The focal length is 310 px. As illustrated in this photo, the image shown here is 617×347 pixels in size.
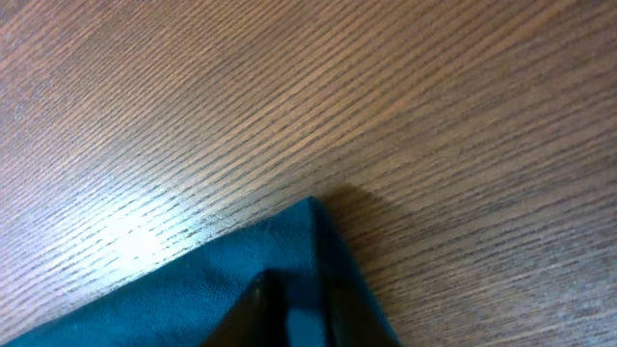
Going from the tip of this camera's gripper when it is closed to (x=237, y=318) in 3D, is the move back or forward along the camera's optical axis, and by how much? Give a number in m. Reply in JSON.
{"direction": "back", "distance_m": 0.030}

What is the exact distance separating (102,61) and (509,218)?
0.171m

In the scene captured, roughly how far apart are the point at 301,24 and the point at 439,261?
0.308 ft

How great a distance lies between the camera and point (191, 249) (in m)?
0.127

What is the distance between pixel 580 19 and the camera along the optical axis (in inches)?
3.48

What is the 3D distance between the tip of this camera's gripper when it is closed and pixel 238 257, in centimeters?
3.2

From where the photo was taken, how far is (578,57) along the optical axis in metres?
0.089

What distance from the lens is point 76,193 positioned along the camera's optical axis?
5.66 inches

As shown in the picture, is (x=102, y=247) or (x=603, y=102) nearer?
(x=603, y=102)

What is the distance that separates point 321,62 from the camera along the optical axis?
0.362 ft

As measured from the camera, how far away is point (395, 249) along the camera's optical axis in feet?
0.341

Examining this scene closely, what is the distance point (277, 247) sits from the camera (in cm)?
10.8

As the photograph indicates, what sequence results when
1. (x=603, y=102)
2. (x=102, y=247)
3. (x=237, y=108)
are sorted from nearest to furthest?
(x=603, y=102), (x=237, y=108), (x=102, y=247)

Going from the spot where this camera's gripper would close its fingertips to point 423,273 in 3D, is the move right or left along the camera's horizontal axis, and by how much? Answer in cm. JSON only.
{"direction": "right", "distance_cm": 3.9}

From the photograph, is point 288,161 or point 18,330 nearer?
point 288,161

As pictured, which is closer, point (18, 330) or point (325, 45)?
point (325, 45)

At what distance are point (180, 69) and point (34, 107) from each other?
8.6cm

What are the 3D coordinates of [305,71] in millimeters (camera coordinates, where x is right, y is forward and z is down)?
(0, 112, -36)

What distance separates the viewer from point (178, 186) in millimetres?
128

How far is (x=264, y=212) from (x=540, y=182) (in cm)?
8.9

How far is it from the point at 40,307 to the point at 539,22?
23.5cm

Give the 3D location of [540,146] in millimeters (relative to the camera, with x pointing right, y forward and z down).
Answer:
(70, 92, -8)

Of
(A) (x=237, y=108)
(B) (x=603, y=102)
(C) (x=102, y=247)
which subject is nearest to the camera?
(B) (x=603, y=102)

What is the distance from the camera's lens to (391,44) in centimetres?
10.3

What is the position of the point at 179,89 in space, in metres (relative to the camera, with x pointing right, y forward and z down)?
(-0.051, 0.127, -0.034)

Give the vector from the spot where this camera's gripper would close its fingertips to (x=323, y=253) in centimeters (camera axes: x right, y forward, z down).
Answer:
(0.6, 0.9, -0.8)
